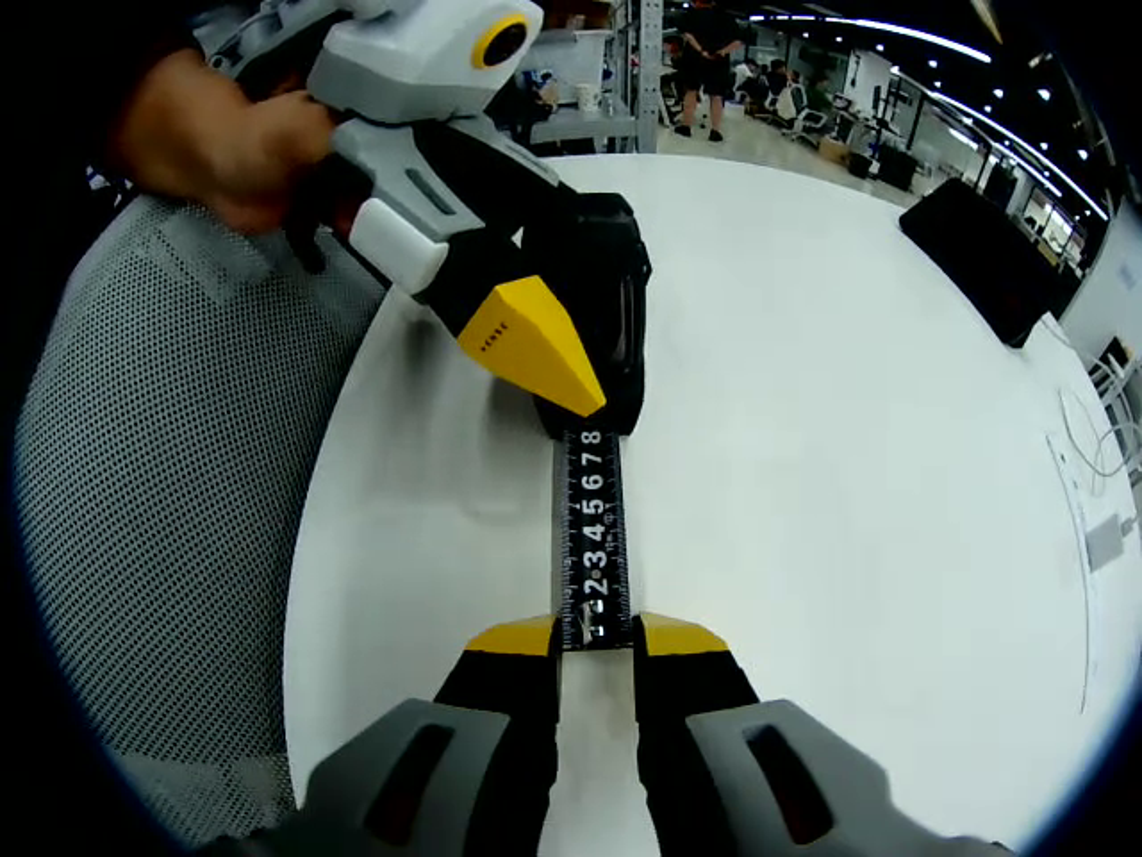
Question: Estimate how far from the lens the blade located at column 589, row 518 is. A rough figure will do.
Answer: about 13 cm

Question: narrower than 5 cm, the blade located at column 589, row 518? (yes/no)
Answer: yes

